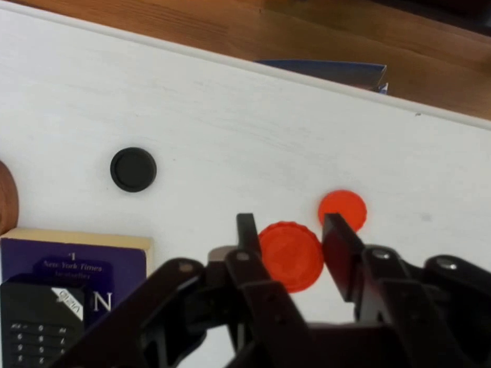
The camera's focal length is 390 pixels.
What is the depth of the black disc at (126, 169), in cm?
26.3
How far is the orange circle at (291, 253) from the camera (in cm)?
16.5
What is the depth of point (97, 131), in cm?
26.7
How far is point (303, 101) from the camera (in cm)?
25.0
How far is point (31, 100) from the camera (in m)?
0.268
